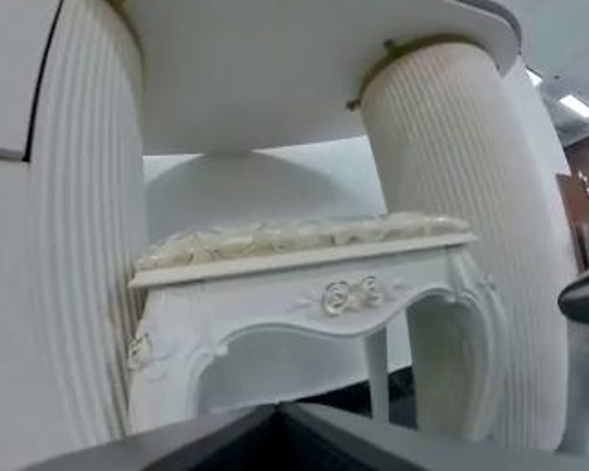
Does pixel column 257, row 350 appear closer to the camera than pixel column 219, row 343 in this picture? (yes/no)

no

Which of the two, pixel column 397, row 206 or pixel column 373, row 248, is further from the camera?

pixel column 397, row 206

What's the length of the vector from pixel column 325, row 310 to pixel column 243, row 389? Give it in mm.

about 483 mm

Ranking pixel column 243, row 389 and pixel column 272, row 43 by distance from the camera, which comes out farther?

pixel column 243, row 389

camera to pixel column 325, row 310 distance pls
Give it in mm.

about 221 mm

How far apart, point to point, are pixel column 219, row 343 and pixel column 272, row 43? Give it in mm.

about 435 mm

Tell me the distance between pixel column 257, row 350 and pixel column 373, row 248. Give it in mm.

about 469 mm

